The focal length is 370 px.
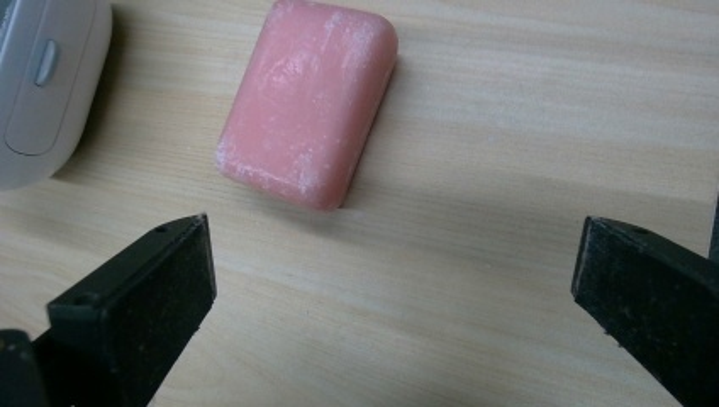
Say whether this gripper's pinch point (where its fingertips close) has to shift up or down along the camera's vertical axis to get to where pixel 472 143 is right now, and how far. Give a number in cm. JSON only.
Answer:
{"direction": "up", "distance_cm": 3.3}

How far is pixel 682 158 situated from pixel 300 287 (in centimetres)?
15.2

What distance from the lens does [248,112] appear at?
0.464 feet

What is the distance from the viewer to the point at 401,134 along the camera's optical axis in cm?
15.7

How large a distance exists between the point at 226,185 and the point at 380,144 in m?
0.077

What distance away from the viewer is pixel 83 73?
173 millimetres

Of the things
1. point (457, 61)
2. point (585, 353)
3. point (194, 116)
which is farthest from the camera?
point (194, 116)

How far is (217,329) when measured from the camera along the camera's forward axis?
170 millimetres

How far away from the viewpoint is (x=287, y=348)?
0.161m

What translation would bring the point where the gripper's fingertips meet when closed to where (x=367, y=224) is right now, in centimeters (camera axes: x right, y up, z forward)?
(-0.5, 0.0, 4.4)

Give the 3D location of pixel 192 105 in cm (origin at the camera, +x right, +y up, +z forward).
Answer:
(-8.4, 5.0, 18.6)

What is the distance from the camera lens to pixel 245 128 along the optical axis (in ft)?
0.462

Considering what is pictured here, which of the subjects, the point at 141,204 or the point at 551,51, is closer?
the point at 551,51

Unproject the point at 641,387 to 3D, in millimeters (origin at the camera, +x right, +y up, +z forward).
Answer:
(97, -62, 124)

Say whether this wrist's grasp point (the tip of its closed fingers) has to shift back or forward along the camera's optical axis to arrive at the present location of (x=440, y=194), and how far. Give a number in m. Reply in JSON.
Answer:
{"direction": "forward", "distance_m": 0.038}

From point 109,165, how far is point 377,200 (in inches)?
5.87

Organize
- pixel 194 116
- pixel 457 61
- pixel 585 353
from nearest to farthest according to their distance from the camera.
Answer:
pixel 585 353, pixel 457 61, pixel 194 116

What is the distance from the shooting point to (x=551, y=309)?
134 mm

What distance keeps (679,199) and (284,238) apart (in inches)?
5.95

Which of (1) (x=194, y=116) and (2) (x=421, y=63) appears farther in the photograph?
(1) (x=194, y=116)

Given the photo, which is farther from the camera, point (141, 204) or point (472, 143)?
point (141, 204)

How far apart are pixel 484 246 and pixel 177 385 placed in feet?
0.508

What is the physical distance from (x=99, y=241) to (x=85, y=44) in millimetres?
98

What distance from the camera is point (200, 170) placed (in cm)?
18.1

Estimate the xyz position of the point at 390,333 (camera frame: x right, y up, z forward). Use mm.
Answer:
(13, -52, 149)

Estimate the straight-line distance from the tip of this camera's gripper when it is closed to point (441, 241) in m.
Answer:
0.044

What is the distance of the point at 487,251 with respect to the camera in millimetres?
143
